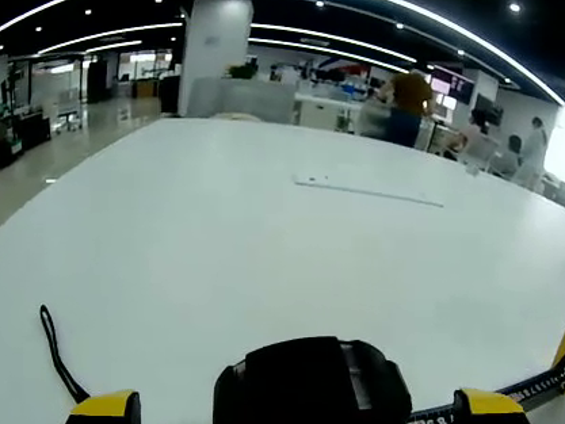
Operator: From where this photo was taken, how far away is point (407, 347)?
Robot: approximately 0.190 m
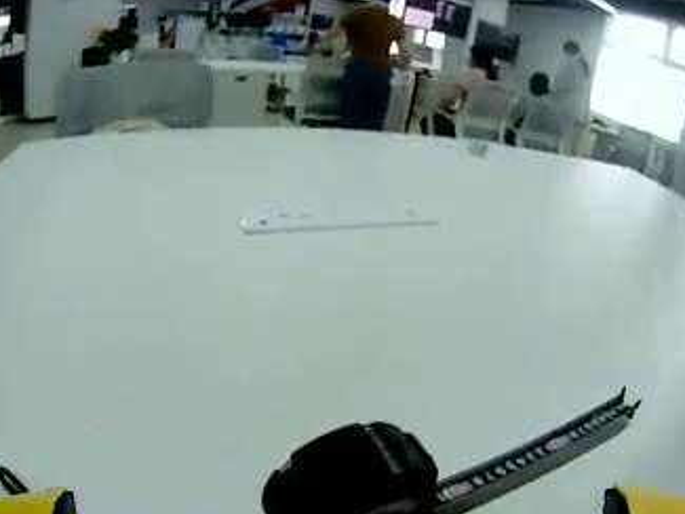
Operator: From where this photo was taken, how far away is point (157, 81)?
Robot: approximately 1.126 m
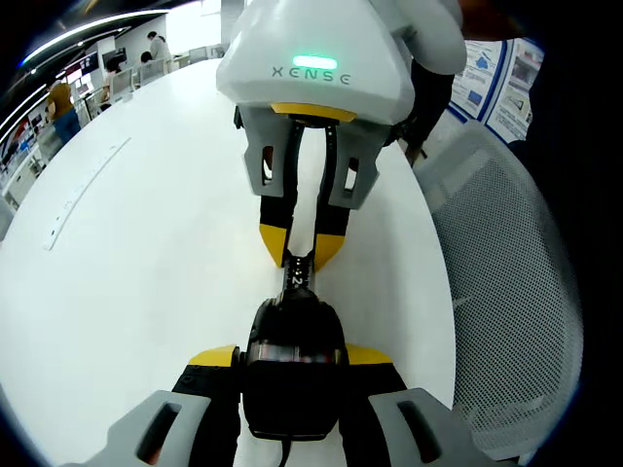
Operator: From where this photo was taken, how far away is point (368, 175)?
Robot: approximately 0.116 m
